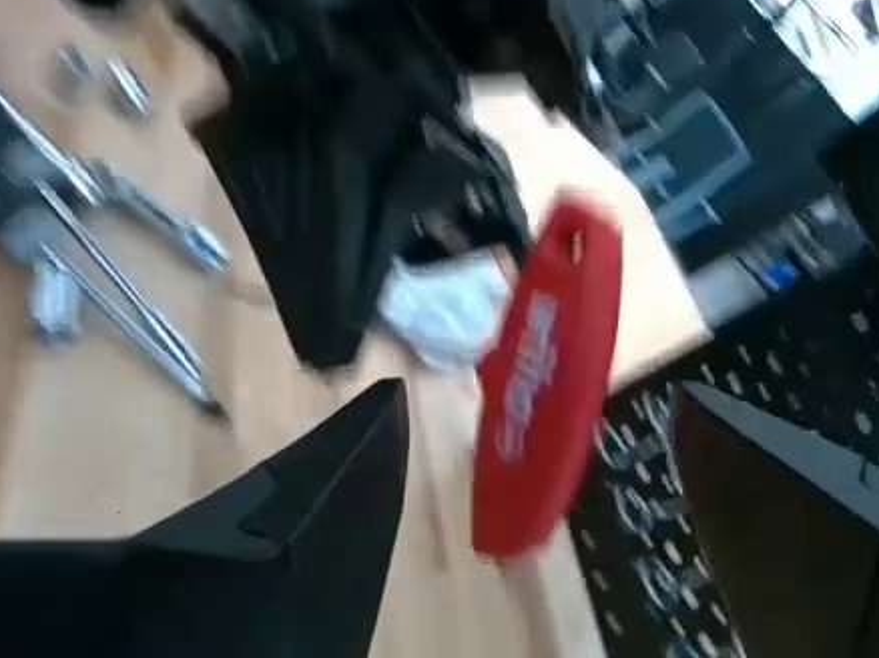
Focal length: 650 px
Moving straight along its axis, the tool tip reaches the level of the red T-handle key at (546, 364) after 2.2 cm.
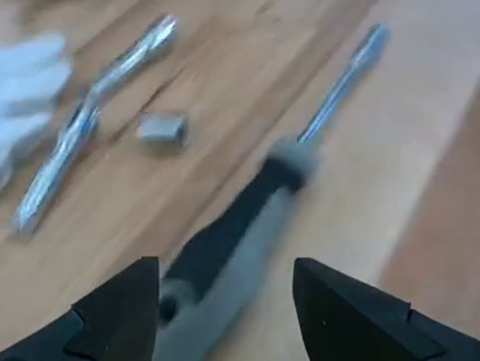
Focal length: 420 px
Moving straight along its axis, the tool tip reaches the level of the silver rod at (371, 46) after 13.8 cm.
